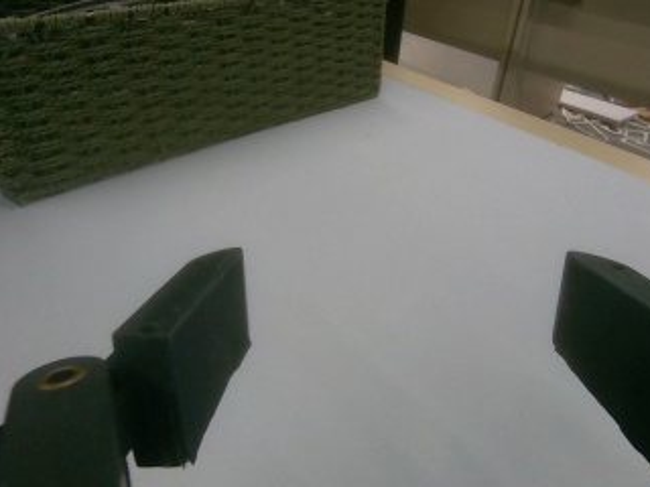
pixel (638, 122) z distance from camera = 206 centimetres
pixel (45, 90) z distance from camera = 32 centimetres
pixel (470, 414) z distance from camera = 21 centimetres
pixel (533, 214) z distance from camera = 33 centimetres
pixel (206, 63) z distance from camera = 37 centimetres
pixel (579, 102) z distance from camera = 212 centimetres
